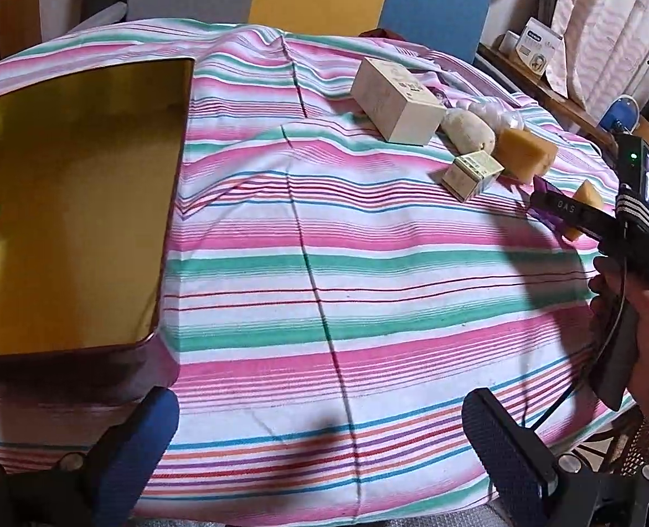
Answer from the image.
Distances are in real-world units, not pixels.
- How much is the distance from point (587, 141) to point (248, 368)?
- 98.8 cm
- Find the real distance, not the image one, between point (544, 266) and point (495, 453).
- 24.9 cm
- For this image, determine the depth of point (300, 411).
- 14.9 cm
